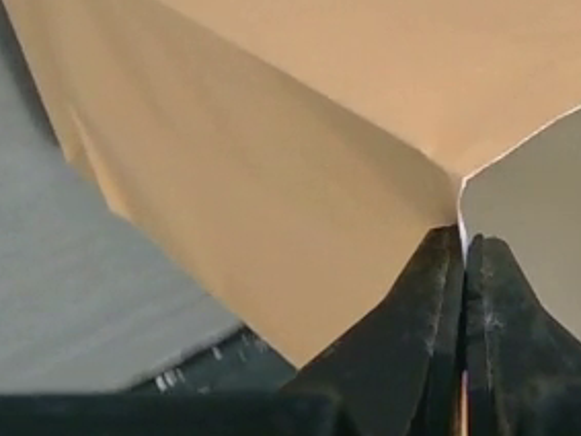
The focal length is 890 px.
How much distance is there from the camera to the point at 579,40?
15.4 cm

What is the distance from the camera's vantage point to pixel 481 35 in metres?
0.16

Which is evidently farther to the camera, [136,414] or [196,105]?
[196,105]

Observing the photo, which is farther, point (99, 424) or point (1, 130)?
point (1, 130)

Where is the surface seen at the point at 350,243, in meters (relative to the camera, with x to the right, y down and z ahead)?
(0.012, 0.005, 0.169)

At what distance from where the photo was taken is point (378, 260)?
16.1cm

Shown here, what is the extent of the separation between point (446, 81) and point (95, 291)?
296mm

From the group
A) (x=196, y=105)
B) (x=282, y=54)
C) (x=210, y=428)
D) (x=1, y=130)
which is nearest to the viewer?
(x=210, y=428)

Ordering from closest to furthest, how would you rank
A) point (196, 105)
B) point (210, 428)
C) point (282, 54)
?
point (210, 428), point (282, 54), point (196, 105)

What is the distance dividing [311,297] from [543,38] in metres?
0.08

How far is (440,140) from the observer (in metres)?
0.14

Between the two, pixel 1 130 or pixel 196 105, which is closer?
pixel 196 105

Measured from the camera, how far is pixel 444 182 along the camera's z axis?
130mm

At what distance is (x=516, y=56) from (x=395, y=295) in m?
0.06

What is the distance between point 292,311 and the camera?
211 mm

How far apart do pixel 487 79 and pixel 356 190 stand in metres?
0.03

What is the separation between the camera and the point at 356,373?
0.287 ft

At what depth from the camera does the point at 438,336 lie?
0.315 ft

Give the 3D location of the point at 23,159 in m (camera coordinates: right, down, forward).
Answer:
(-0.105, -0.025, 0.389)

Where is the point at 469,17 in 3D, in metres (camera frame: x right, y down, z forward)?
(0.035, -0.039, 0.170)

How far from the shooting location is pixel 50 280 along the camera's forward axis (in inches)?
16.13

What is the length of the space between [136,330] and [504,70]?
1.021 feet
